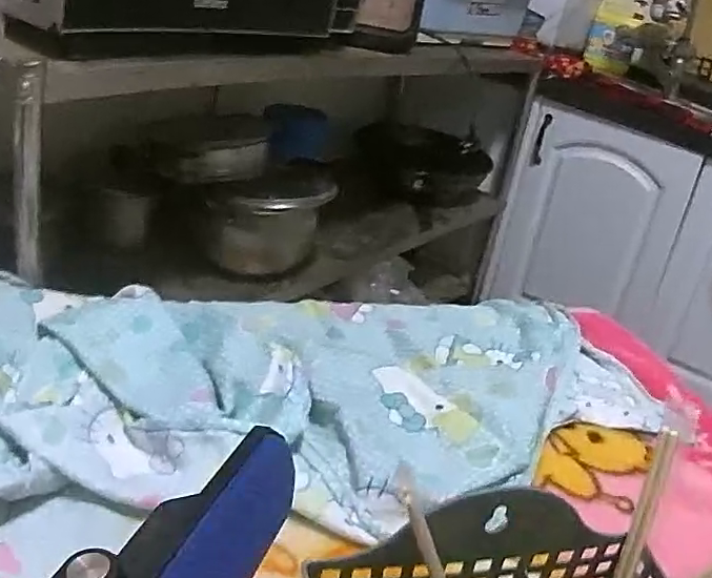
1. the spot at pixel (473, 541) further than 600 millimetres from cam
No
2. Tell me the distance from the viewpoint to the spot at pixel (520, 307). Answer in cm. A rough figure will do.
70 centimetres
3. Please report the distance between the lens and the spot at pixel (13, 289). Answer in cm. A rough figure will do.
57 centimetres
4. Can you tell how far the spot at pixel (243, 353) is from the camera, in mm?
493 millimetres
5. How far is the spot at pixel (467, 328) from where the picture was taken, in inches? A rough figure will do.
27 inches
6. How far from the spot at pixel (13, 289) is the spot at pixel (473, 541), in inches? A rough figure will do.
20 inches
